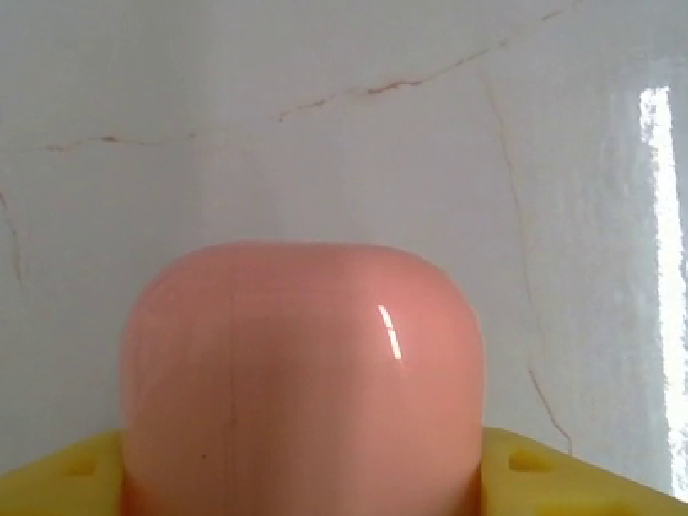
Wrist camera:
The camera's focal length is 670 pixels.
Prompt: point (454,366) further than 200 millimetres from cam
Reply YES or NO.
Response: NO

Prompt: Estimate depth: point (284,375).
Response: 71 millimetres

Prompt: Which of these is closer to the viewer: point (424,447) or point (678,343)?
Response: point (424,447)

